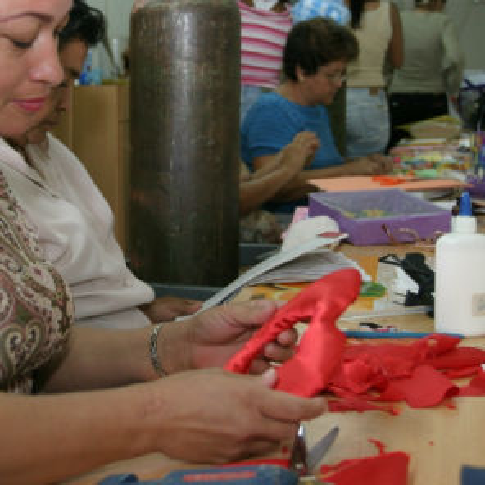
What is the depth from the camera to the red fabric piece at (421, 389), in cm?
114.5
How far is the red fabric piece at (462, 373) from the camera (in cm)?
122.5
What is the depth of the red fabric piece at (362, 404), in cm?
111.2
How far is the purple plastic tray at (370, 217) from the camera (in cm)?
224.7
